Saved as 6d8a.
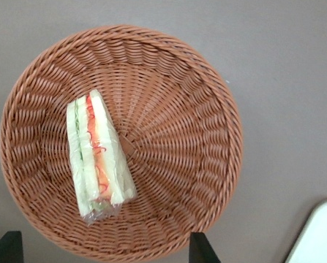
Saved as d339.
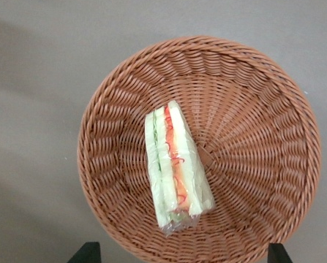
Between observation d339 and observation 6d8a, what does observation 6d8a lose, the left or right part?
left
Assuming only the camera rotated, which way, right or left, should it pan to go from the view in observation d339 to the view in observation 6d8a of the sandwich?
right
